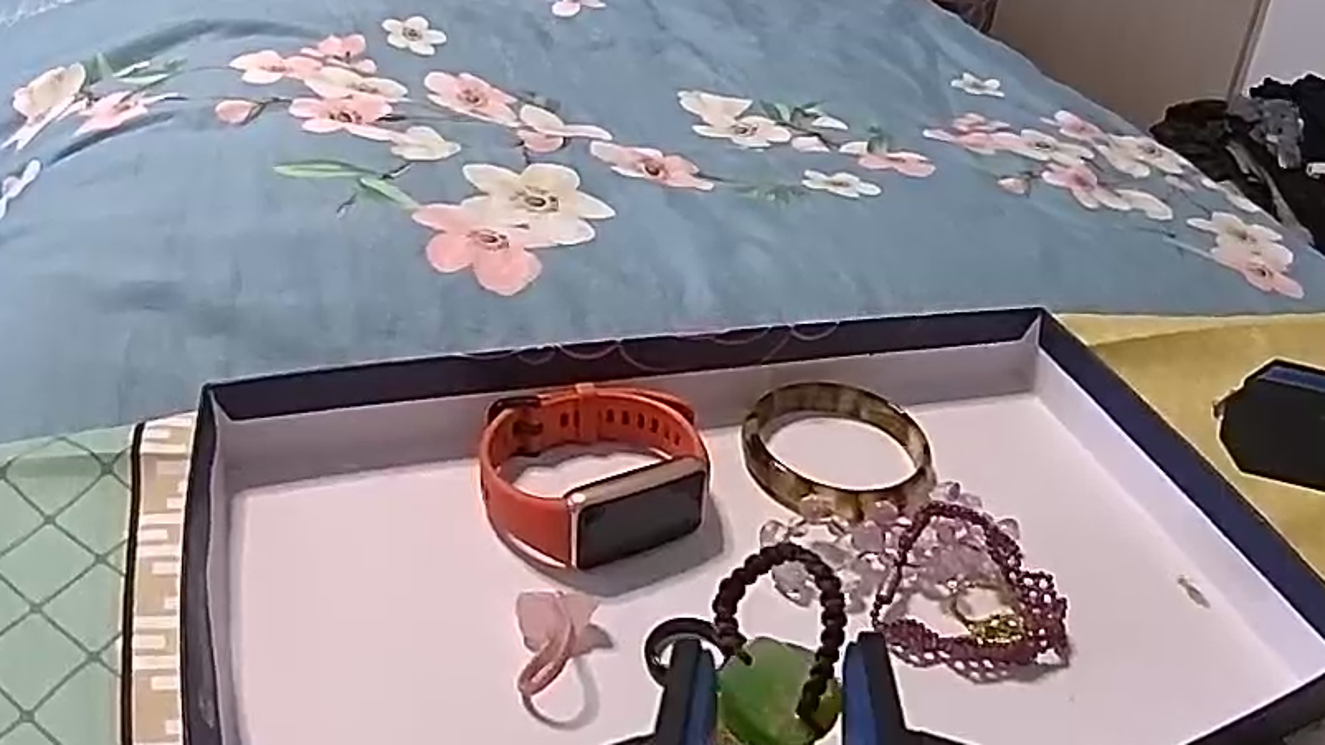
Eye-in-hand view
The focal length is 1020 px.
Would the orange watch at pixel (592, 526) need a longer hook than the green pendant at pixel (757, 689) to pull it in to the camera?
yes

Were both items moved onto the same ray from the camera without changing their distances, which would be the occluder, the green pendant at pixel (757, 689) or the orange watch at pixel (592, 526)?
the green pendant

